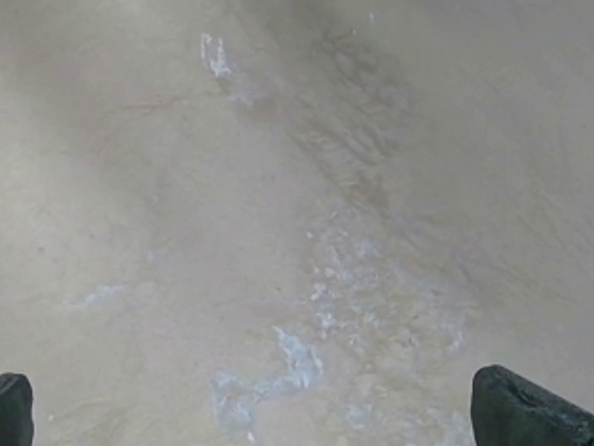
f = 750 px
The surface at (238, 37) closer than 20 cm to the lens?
Nope.
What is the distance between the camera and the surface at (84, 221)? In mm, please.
The depth is 362 mm.
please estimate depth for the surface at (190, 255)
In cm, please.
Approximately 36.4 cm.
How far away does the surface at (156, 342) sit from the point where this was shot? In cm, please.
35.2 cm, roughly.
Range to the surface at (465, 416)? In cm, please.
Roughly 36.0 cm.
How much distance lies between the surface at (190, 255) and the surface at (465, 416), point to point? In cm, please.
Somewhere around 15.5 cm.
